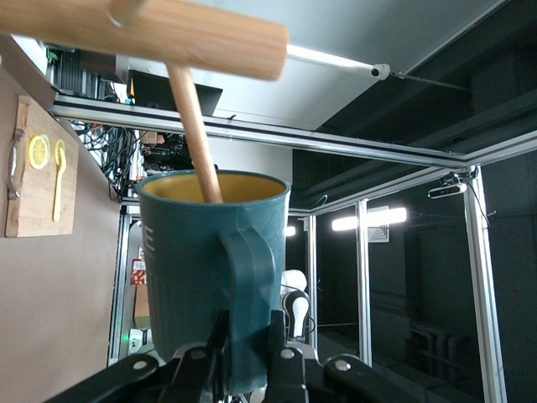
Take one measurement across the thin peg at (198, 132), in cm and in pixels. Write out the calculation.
True size: about 1.0 cm
Edge pixels: (185, 136), (206, 131)
Apparent size = sqrt((206 - 185)^2 + (136 - 131)^2) = 22 px
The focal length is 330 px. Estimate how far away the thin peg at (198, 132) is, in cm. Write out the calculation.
Distance from the camera = focal length * true size / apparent size = 330 * 1.0 / 22 = 15.0 cm
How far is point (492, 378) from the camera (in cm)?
92.2
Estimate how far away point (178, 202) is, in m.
0.132
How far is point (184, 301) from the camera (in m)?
0.146
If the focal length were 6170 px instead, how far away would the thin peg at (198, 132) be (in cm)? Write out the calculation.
Distance from the camera = focal length * true size / apparent size = 6170 * 1.0 / 22 = 280.5 cm
